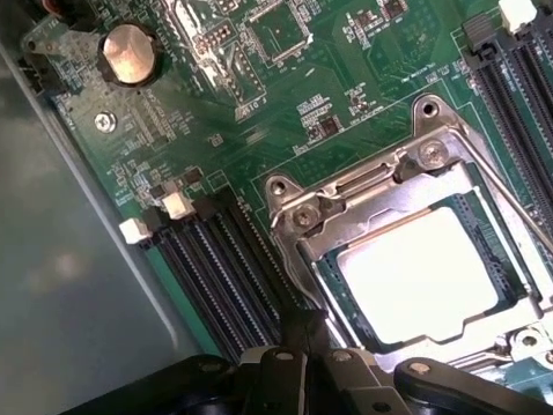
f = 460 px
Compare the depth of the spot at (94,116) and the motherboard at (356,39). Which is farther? spot at (94,116)
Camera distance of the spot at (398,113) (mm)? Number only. 146
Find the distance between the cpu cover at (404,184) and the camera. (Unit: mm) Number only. 145
